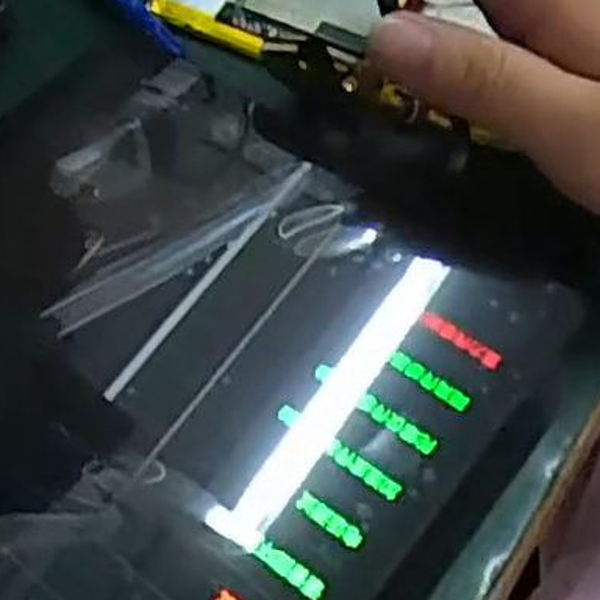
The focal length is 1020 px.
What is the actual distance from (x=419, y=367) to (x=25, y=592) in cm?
10.0

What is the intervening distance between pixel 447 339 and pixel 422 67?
0.064m

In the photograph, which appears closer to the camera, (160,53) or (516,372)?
(516,372)

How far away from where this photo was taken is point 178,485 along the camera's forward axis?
220mm

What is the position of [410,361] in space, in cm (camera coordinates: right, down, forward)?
(2.5, 1.4, 23.9)

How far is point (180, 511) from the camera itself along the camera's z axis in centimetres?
21.7

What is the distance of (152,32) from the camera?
32.4 cm

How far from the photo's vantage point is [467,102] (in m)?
0.243

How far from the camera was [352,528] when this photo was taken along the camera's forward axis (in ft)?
0.714

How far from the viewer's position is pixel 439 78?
0.794ft

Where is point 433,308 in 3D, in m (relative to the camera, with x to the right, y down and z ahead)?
(0.032, 0.002, 0.248)

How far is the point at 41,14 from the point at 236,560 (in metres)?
0.204

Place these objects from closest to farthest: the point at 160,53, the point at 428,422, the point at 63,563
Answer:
the point at 63,563
the point at 428,422
the point at 160,53

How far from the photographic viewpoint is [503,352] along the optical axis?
244 mm

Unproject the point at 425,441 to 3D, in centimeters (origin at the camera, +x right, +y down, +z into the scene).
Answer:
(2.8, 3.1, 22.9)

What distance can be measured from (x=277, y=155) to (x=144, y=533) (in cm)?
10.5

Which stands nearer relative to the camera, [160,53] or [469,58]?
[469,58]

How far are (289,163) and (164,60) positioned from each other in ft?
0.243

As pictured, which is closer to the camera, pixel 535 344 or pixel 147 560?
pixel 147 560

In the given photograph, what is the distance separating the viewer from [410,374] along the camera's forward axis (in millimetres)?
238

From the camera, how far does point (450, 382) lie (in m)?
0.238

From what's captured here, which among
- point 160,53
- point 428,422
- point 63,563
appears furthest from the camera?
point 160,53
